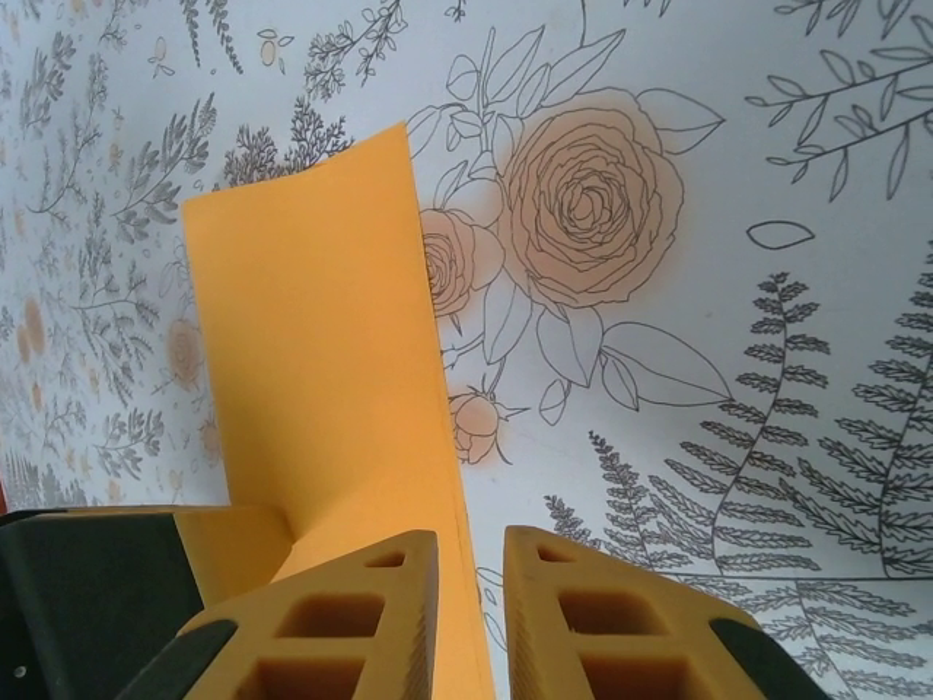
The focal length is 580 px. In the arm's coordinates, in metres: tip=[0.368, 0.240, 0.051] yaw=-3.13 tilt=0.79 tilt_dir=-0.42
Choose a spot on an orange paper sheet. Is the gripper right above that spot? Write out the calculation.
Orange paper sheet: at (309, 273)
Where the gripper would land: (585, 492)
Gap right in the image ≈ -0.091 m
Gap up in the image ≈ 0.044 m
Image right, in the arm's axes = (cos(yaw), sin(yaw)) = (cos(-3.13), sin(-3.13)) = (-1.000, -0.012)
Image up, in the arm's axes = (-sin(yaw), cos(yaw)) = (0.012, -1.000)
Move = gap right * image right + gap up * image up = -0.091 * (-1.000, -0.012) + 0.044 * (0.012, -1.000) = (0.092, -0.043) m
Goal = tip + move = (0.368, 0.240) + (0.092, -0.043) = (0.460, 0.197) m
Length of the move = sqrt(0.092^2 + (-0.043)^2) = 0.102 m
Lined up (within 0.02 m)? 0.102 >= 0.02, so no
